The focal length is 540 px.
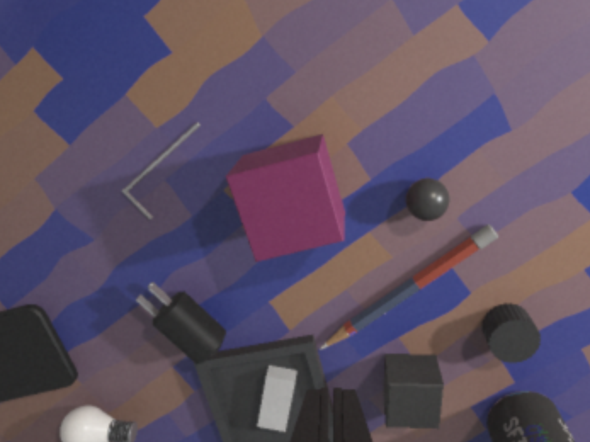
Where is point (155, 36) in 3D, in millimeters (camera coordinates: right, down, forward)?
(-82, -109, 327)

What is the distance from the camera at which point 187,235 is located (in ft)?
1.210

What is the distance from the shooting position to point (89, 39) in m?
0.331

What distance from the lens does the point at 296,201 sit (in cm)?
29.7

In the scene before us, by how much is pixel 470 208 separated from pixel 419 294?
0.070 metres

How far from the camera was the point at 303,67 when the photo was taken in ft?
1.062

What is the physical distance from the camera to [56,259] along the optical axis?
385 millimetres

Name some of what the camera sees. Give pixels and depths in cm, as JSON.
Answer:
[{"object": "charger", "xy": [186, 323], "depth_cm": 36.1}, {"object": "cap", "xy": [510, 334], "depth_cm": 34.6}, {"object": "cube", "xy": [412, 391], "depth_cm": 35.2}, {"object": "hex key", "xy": [153, 165], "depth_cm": 35.2}, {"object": "block", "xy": [288, 198], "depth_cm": 29.7}, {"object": "ball", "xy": [427, 199], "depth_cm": 31.7}]

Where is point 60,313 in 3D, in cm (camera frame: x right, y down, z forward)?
(-16.9, 6.7, 40.0)

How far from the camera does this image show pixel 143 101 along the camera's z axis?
13.41 inches

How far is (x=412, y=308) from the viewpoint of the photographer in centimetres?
37.2

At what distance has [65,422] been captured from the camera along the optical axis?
0.404m
